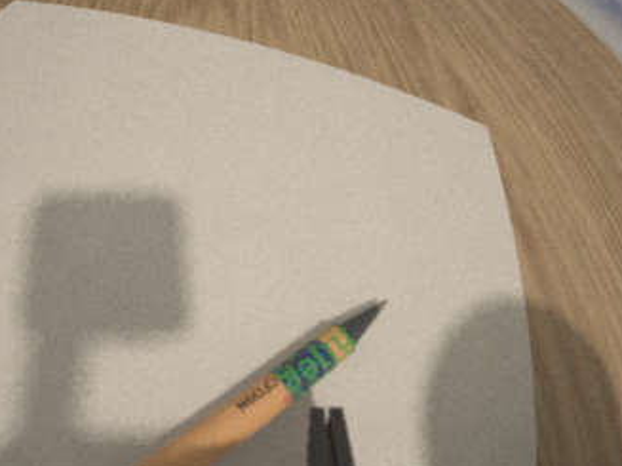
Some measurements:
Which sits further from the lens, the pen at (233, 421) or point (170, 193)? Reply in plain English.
It's point (170, 193).
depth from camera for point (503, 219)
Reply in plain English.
Approximately 16.8 cm.
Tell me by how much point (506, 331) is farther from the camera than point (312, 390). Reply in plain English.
Point (506, 331) is farther by 3.0 cm.
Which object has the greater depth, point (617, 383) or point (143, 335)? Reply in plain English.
It would be point (617, 383).
